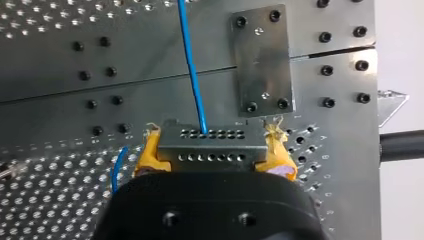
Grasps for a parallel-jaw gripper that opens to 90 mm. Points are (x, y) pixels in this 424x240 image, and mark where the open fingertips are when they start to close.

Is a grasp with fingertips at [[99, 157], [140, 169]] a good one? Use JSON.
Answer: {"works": false, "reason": "slips"}

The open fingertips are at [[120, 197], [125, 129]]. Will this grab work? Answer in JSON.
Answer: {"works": true}

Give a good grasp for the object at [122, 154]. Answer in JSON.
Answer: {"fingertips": [[116, 183], [123, 143]]}

